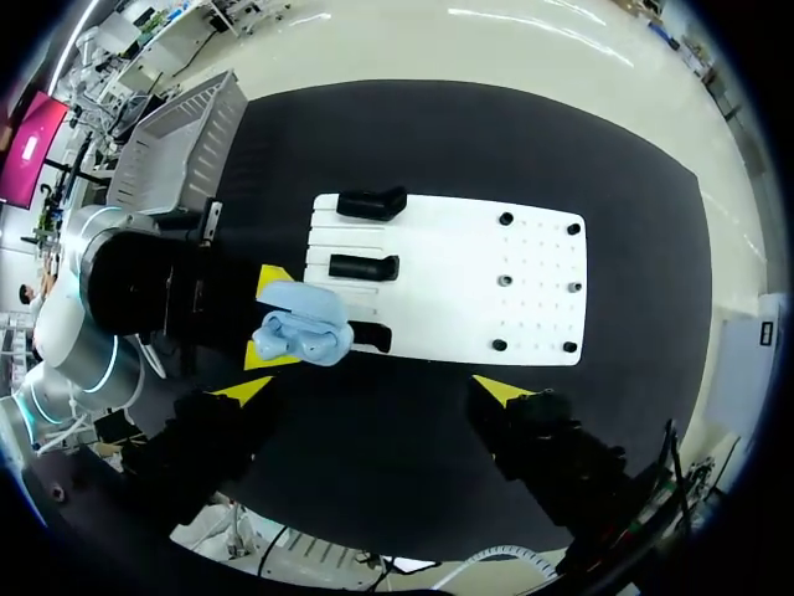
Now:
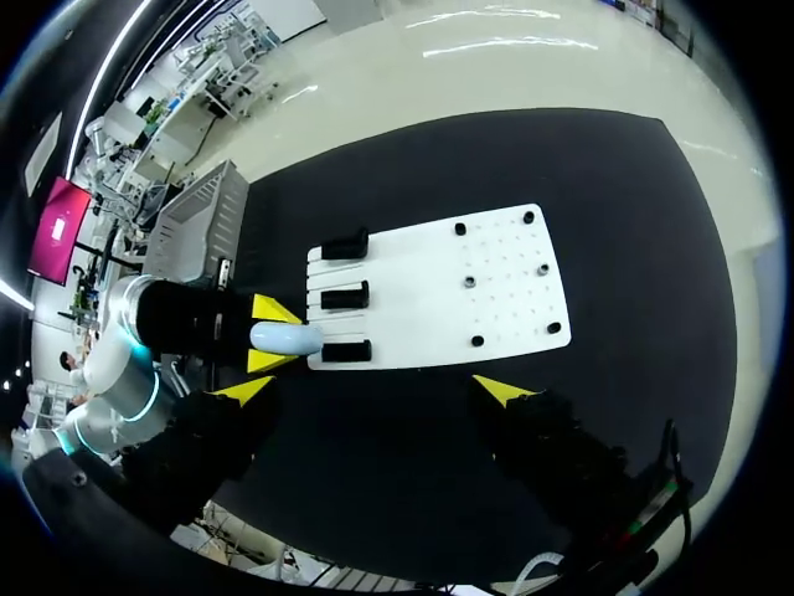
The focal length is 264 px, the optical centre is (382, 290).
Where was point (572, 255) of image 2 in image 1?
[600, 280]
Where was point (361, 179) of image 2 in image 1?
[395, 125]
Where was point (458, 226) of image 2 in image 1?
[505, 215]
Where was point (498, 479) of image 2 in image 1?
[483, 475]
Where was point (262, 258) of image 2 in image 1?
[252, 194]
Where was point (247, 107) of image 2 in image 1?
[252, 24]
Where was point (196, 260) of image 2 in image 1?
[172, 184]
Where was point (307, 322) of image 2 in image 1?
[303, 284]
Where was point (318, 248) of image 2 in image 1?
[331, 196]
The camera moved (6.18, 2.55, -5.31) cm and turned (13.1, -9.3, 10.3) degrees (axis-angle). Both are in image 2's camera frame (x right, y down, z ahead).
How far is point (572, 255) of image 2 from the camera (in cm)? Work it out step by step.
Match in image 1: (600, 280)
Lens distortion: too large to triangulate
Estimated depth ≈ 23.1 cm
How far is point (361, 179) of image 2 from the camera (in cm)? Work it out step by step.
Match in image 1: (395, 125)
Lens distortion: too large to triangulate
Estimated depth ≈ 35.3 cm
